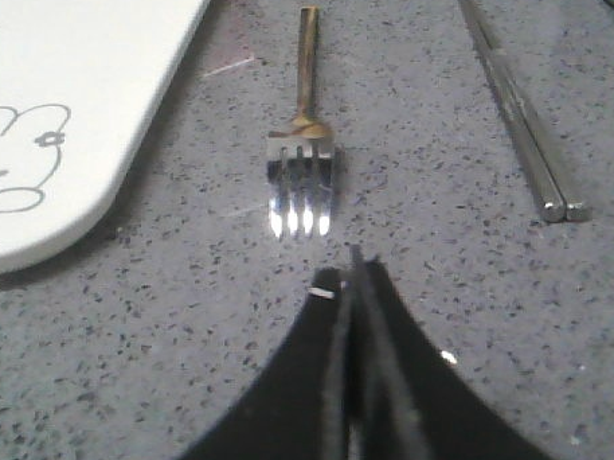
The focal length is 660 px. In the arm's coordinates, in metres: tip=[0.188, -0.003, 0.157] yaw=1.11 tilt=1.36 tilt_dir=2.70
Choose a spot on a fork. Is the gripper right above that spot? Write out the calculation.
Fork: pixel (301, 151)
Where the gripper would land: below the picture
Error right in the picture: about -0.021 m
Error up in the picture: about 0.114 m
Picture right, in the arm's axes = (cos(yaw), sin(yaw)) = (cos(1.11), sin(1.11)) = (0.445, 0.896)
Picture up, in the arm's axes = (-sin(yaw), cos(yaw)) = (-0.896, 0.445)
Move = error right * picture right + error up * picture up = -0.021 * (0.445, 0.896) + 0.114 * (-0.896, 0.445) = (-0.111, 0.032) m
Goal = tip + move = (0.188, -0.003) + (-0.111, 0.032) = (0.077, 0.029) m
Length of the move = sqrt((-0.111)^2 + 0.032^2) = 0.116 m
Lined up (within 0.02 m)? 0.116 >= 0.02, so no
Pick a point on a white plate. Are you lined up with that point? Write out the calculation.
White plate: pixel (47, 57)
Where the gripper would land: below the picture
Error right in the picture: about -0.151 m
Error up in the picture: about 0.211 m
Picture right, in the arm's axes = (cos(yaw), sin(yaw)) = (cos(1.11), sin(1.11)) = (0.445, 0.896)
Picture up, in the arm's axes = (-sin(yaw), cos(yaw)) = (-0.896, 0.445)
Move = error right * picture right + error up * picture up = -0.151 * (0.445, 0.896) + 0.211 * (-0.896, 0.445) = (-0.256, -0.041) m
Goal = tip + move = (0.188, -0.003) + (-0.256, -0.041) = (-0.068, -0.044) m
Length of the move = sqrt((-0.256)^2 + (-0.041)^2) = 0.259 m
Lined up (within 0.02 m)? 0.259 >= 0.02, so no
